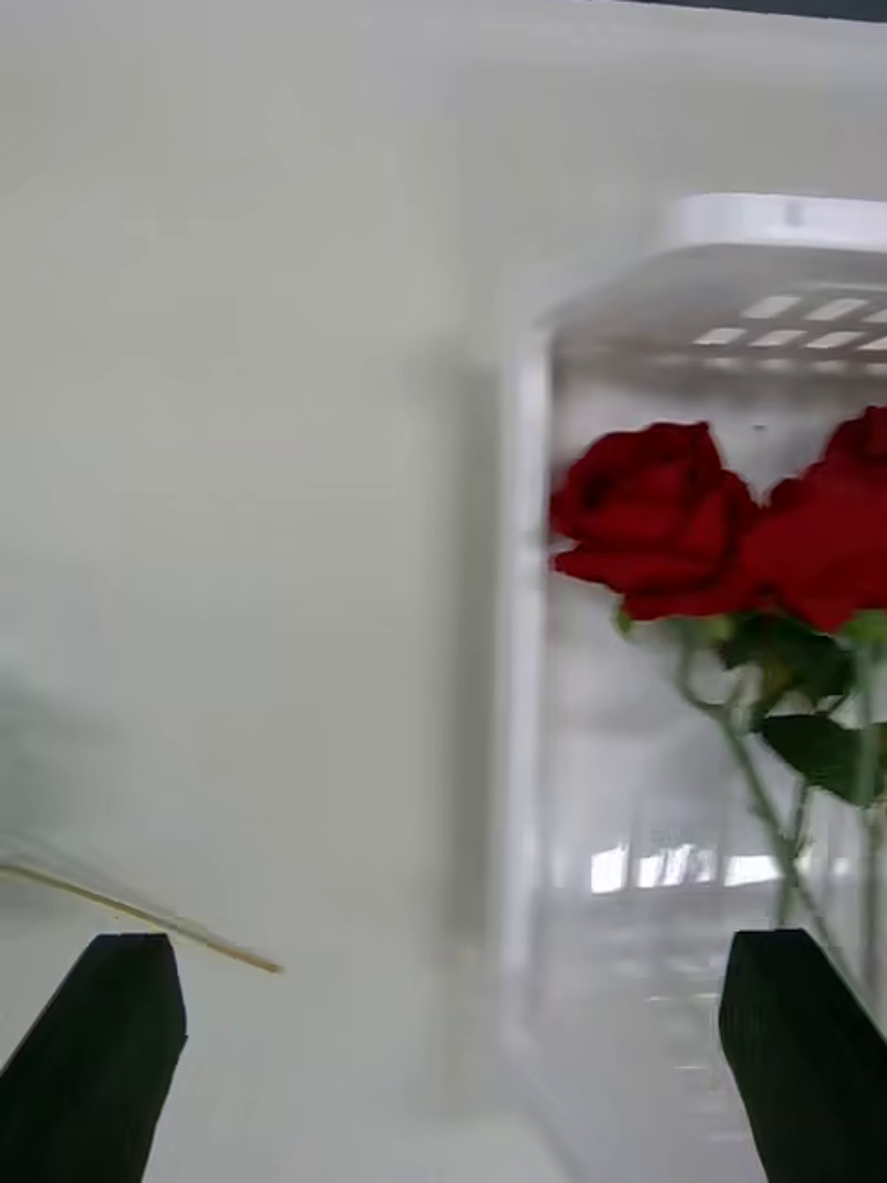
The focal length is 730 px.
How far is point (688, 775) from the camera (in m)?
0.358
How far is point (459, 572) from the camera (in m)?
0.338
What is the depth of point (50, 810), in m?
0.338
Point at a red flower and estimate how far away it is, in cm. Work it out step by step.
Position in the image: (664, 520)
Edges: (551, 521), (751, 521)
Apparent span = 751 - 551 = 200 px
Physical span ≈ 7.5 cm
Depth = focal length · physical span / apparent span = 730 · 7.5 / 200 = 27.4 cm
